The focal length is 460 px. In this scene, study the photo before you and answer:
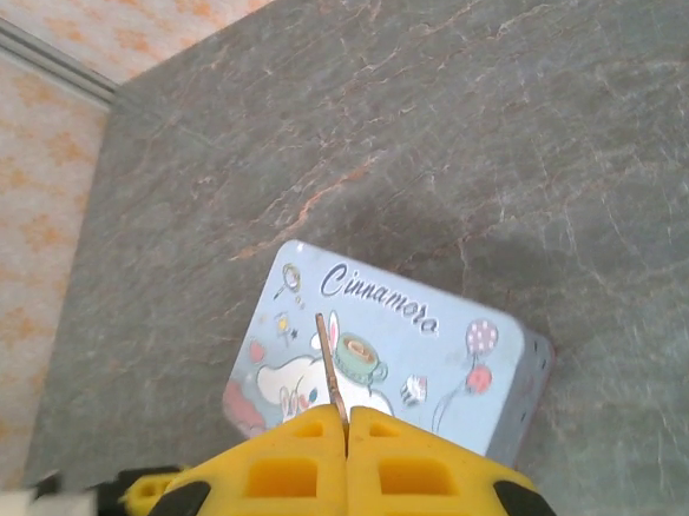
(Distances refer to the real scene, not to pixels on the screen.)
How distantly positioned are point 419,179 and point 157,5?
46.5 cm

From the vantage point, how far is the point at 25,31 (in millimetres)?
669

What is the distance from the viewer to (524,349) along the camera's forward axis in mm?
210

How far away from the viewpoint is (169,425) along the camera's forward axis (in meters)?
0.457

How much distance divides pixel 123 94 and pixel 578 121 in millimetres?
681

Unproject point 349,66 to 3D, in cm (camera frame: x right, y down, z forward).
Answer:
(0.5, -18.0, 43.2)

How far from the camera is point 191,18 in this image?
0.607 m

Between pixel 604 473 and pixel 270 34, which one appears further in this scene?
pixel 270 34

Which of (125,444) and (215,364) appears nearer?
(215,364)

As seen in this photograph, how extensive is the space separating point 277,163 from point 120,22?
0.377 metres

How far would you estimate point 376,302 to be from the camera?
260 mm

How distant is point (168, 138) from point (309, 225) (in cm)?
30.6

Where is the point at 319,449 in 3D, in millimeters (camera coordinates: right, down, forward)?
(-4, 31, 73)

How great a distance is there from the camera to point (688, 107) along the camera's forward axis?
0.848ft

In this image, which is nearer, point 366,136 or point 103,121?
point 366,136

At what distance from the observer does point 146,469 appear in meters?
0.295

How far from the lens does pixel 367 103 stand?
0.407 m
